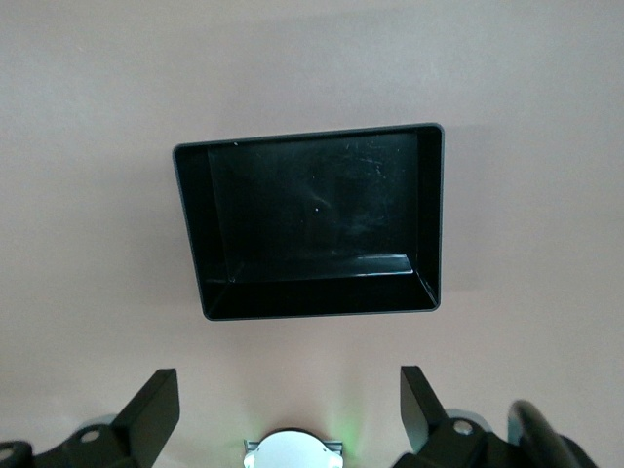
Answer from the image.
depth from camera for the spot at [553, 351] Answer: 62.4 centimetres
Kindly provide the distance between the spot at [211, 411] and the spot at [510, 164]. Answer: 66.6 centimetres
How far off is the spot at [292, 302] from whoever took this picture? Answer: 54.7 centimetres
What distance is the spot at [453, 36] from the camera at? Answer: 48.7 centimetres
